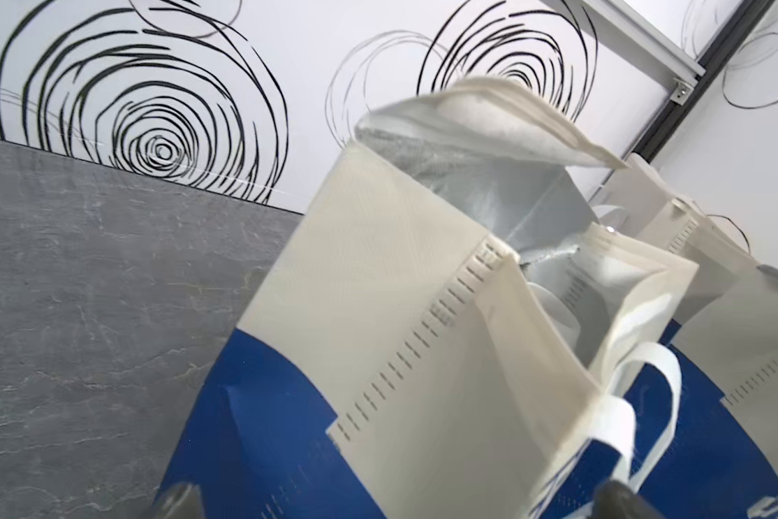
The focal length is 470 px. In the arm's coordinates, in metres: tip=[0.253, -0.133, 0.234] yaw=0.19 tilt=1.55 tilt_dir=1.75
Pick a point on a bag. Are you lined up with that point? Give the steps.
Bag: pixel (402, 320)
Going straight down, the gripper lands: below the image
Error right in the image ≈ 0.001 m
Error up in the image ≈ 0.050 m
Image right, in the arm's axes = (cos(yaw), sin(yaw)) = (cos(0.19), sin(0.19)) = (0.982, 0.189)
Image up, in the arm's axes = (-sin(yaw), cos(yaw)) = (-0.189, 0.982)
Move = error right · image right + error up · image up = 0.001 · (0.982, 0.189) + 0.050 · (-0.189, 0.982) = (-0.008, 0.049) m
New position = tip + move = (0.253, -0.133) + (-0.008, 0.049) = (0.245, -0.084) m
Length of the move = √((-0.008)² + 0.049²) = 0.050 m
Lined up (within 0.02 m)? 0.050 ≥ 0.02, so no
